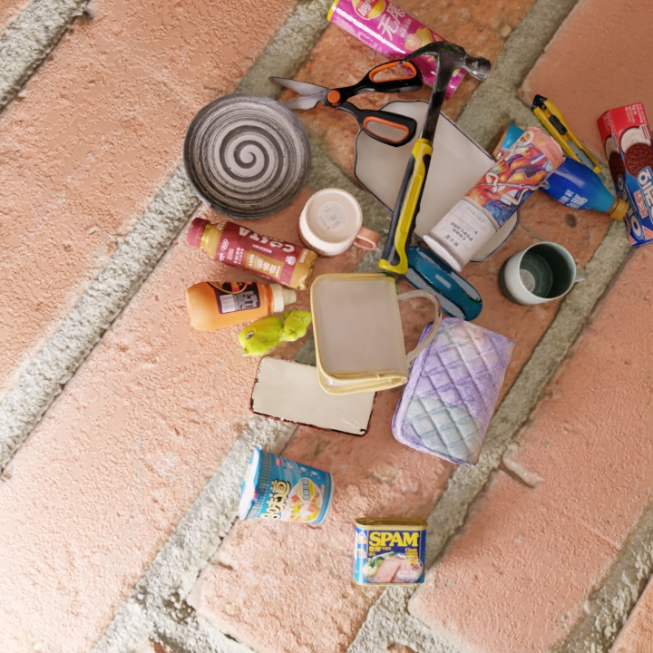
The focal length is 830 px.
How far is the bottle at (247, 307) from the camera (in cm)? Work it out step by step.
Opposite edges: (186, 303), (296, 300)
Physical size ≈ 15.1 cm
Size in the image = √((296 − 186)² + (303 − 300)²) = 110 px
Distance from the camera = focal length × physical size ÷ size in the image = 830 × 15.1 ÷ 110 = 113.9 cm
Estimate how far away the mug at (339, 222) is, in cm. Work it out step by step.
Opposite edges: (300, 233), (377, 233)
Physical size ≈ 10.7 cm
Size in the image = 377 − 300 = 77 px
Distance from the camera = focal length × physical size ÷ size in the image = 830 × 10.7 ÷ 77 = 115.3 cm
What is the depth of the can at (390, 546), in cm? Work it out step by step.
Opposite edges: (354, 550), (425, 550)
Physical size ≈ 9.7 cm
Size in the image = 425 − 354 = 71 px
Distance from the camera = focal length × physical size ÷ size in the image = 830 × 9.7 ÷ 71 = 113.4 cm
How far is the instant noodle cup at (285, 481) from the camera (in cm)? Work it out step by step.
Opposite edges: (241, 491), (333, 490)
Physical size ≈ 12.3 cm
Size in the image = √((333 − 241)² + (491 − 490)²) = 92 px
Distance from the camera = focal length × physical size ÷ size in the image = 830 × 12.3 ÷ 92 = 111.0 cm
